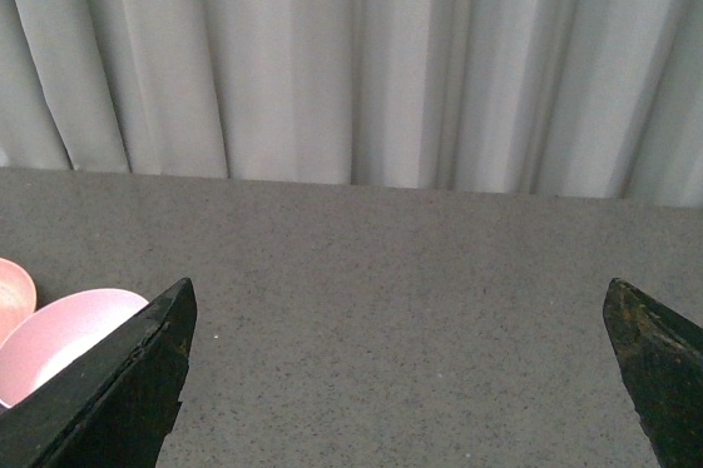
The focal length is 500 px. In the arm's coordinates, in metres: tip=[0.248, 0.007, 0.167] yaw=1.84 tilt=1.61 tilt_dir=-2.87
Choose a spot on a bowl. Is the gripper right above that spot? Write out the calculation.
Bowl: at (63, 329)
Going straight down, the gripper lands: below the picture
Offset right in the picture ≈ -0.261 m
Offset up in the picture ≈ 0.239 m
Picture right, in the arm's axes = (cos(yaw), sin(yaw)) = (cos(1.84), sin(1.84)) = (-0.266, 0.964)
Picture up, in the arm's axes = (-sin(yaw), cos(yaw)) = (-0.964, -0.266)
Move = offset right × picture right + offset up × picture up = -0.261 × (-0.266, 0.964) + 0.239 × (-0.964, -0.266) = (-0.161, -0.315) m
Target = tip + move = (0.248, 0.007) + (-0.161, -0.315) = (0.087, -0.308) m
Length of the move = √((-0.161)² + (-0.315)²) = 0.354 m
Lined up (within 0.02 m)? 0.354 ≥ 0.02, so no
